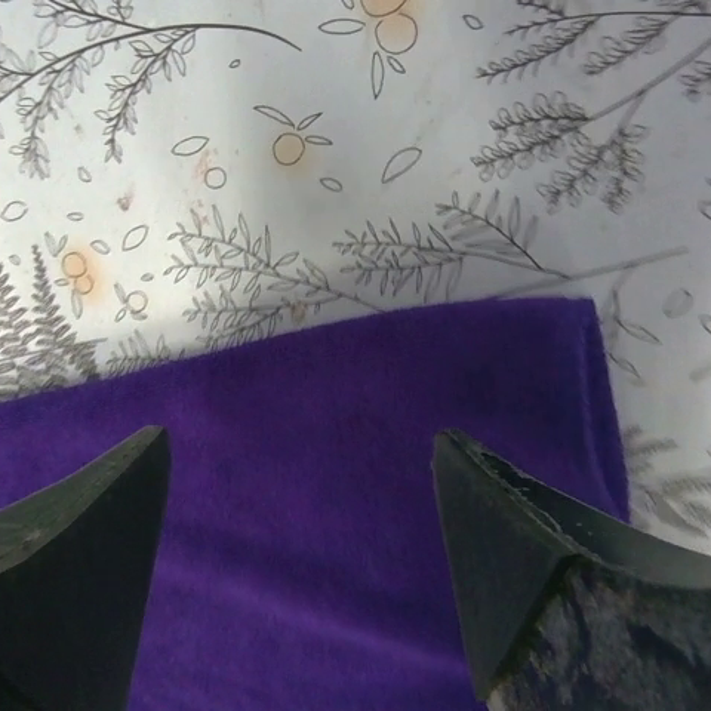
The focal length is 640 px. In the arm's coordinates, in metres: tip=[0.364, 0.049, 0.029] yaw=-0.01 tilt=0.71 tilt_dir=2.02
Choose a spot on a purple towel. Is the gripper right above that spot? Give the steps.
Purple towel: at (299, 621)
Where the gripper would land: (335, 404)
Error right in the picture ~ -0.009 m
Error up in the picture ~ -0.068 m
Picture right, in the arm's axes = (cos(yaw), sin(yaw)) = (cos(-0.01), sin(-0.01)) = (1.000, -0.010)
Picture up, in the arm's axes = (-sin(yaw), cos(yaw)) = (0.010, 1.000)
Move = error right * picture right + error up * picture up = -0.009 * (1.000, -0.010) + (-0.068) * (0.010, 1.000) = (-0.010, -0.068) m
Goal = tip + move = (0.364, 0.049) + (-0.010, -0.068) = (0.354, -0.019) m
Distance to move = sqrt((-0.010)**2 + (-0.068)**2) = 0.069 m
Lined up (within 0.02 m)? 0.069 >= 0.02, so no
